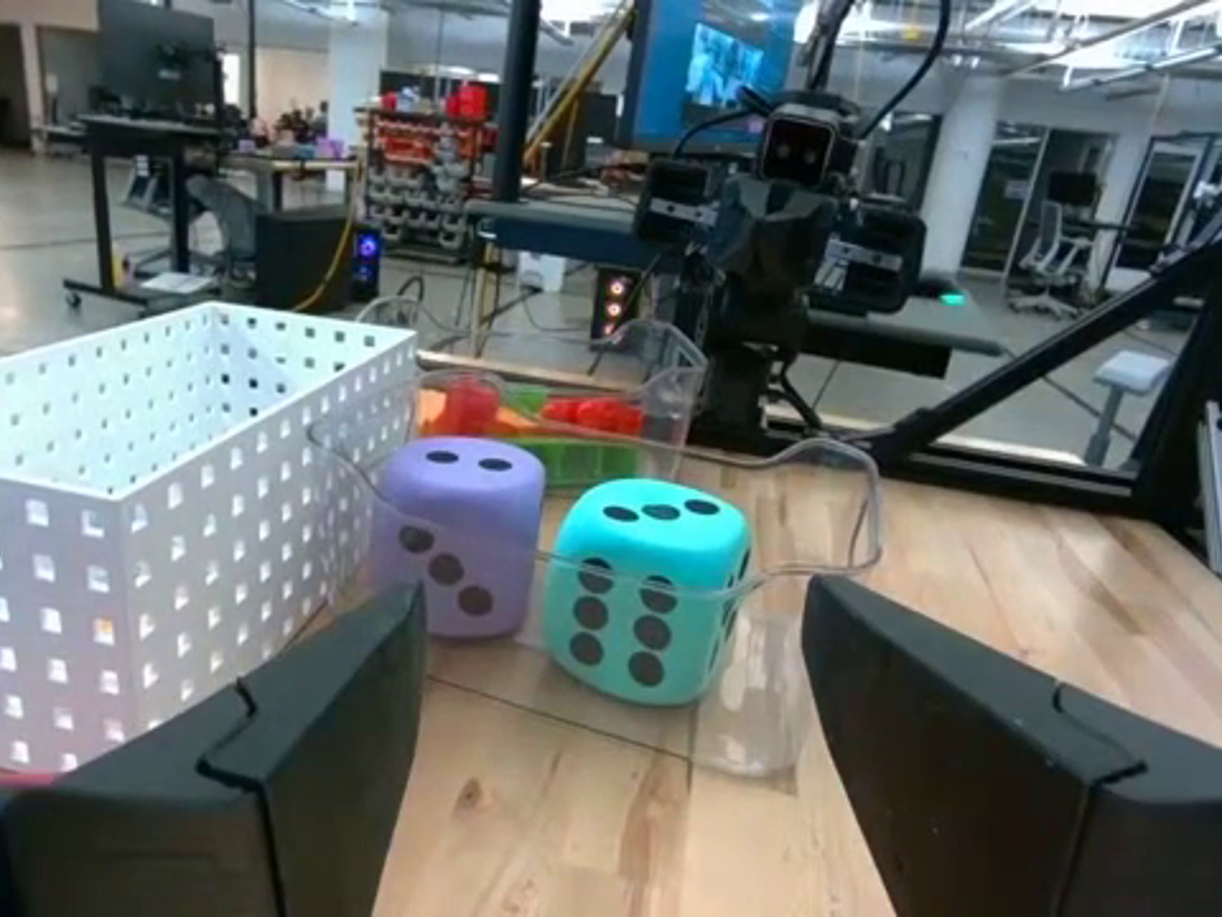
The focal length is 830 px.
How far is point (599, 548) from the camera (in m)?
0.370
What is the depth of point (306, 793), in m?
0.067
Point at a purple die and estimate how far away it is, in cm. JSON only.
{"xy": [464, 485], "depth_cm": 39.3}
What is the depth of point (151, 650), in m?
0.279
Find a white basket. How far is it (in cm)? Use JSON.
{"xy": [44, 533], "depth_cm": 26.2}
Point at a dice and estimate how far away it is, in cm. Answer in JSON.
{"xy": [650, 538], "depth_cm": 36.2}
